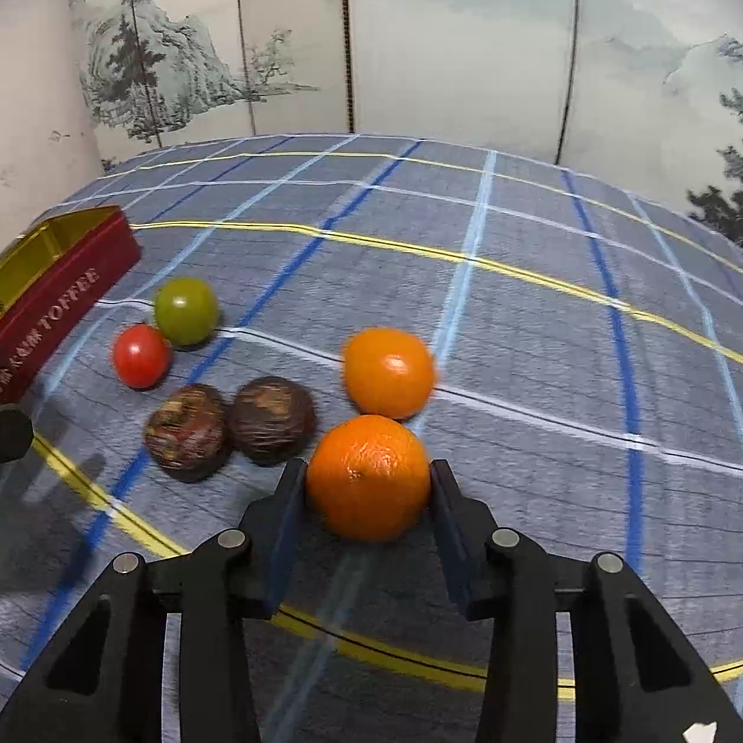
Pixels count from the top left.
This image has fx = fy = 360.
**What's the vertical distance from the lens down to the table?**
roughly 0.127 m

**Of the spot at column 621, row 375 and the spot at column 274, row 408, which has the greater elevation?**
the spot at column 274, row 408

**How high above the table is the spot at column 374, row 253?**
roughly 0.000 m

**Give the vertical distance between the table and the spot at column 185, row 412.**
roughly 0.023 m

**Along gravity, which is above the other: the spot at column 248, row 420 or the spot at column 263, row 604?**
the spot at column 263, row 604

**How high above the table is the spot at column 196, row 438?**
roughly 0.020 m

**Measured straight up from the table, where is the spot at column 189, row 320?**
roughly 0.021 m

